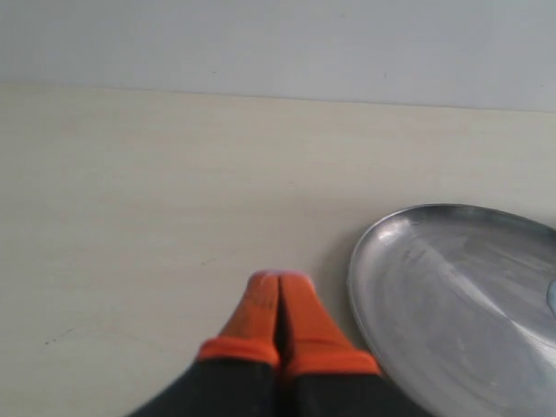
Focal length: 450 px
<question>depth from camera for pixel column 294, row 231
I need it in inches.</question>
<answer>It's roughly 16.4 inches from the lens.</answer>
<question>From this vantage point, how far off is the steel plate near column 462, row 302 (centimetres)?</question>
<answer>Around 35.8 centimetres.</answer>
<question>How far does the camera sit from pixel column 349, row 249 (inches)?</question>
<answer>It's 15.9 inches away.</answer>
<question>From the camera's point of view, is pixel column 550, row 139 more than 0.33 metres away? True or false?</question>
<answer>True.</answer>
